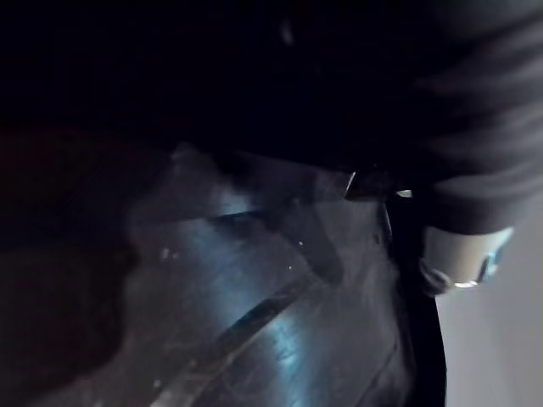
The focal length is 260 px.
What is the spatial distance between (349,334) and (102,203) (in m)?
0.119

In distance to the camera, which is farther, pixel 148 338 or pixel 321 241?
pixel 321 241

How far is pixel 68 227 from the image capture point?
0.190 feet

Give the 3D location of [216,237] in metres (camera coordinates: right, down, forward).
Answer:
(-0.019, 0.006, 0.084)

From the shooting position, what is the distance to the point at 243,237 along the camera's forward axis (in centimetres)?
9.1

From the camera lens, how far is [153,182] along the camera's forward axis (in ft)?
0.228

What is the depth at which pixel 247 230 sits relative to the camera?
0.305 feet

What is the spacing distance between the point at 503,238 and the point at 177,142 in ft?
0.322

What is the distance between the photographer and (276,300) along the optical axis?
3.87 inches

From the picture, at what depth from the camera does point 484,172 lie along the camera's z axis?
6.2 cm

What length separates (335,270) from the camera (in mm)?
127

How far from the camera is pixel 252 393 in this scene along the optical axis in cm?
9.1

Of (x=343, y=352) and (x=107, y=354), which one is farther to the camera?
(x=343, y=352)

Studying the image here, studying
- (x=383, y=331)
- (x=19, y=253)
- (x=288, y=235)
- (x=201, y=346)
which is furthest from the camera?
(x=383, y=331)

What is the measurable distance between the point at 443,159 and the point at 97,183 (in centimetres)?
8.0

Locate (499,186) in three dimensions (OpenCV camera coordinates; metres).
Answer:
(0.053, -0.008, 0.064)

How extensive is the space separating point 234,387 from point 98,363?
4.1 cm

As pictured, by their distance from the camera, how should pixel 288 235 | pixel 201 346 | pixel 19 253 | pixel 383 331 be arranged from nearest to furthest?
pixel 19 253, pixel 201 346, pixel 288 235, pixel 383 331

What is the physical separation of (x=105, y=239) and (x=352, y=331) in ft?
0.382

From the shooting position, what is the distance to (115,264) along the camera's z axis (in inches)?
2.50

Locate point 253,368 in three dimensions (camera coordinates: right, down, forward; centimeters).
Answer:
(-0.8, 4.9, 8.7)

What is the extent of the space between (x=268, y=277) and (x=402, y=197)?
97mm
